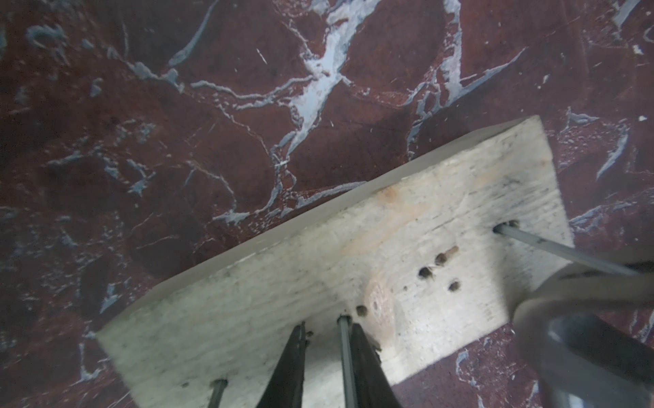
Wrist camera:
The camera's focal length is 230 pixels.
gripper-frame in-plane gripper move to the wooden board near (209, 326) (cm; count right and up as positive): (-4.8, 0.4)
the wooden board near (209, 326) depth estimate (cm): 9.3
